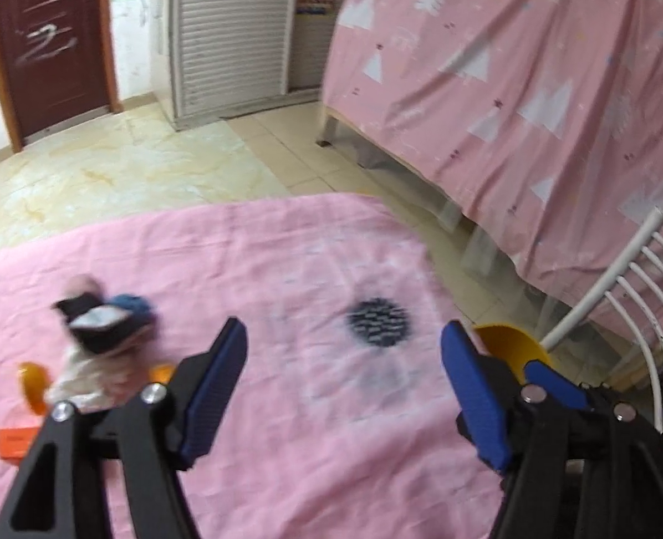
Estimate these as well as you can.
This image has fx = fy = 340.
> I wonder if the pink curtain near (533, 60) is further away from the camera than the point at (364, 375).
yes
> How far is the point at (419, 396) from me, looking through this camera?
around 24 centimeters
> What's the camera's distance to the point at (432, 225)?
around 153 centimeters
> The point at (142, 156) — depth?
around 161 centimeters
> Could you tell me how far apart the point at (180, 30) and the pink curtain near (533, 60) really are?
around 167 centimeters
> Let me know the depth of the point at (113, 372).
around 20 centimeters
